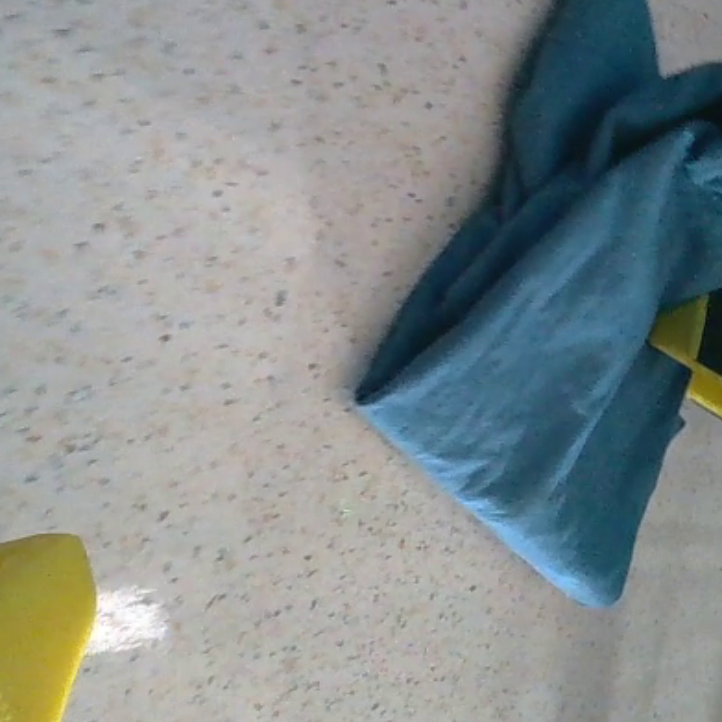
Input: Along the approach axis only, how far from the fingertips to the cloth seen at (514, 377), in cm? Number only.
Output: 17.2
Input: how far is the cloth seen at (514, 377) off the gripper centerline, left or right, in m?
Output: 0.040 to the right
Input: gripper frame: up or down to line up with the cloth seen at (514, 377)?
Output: down
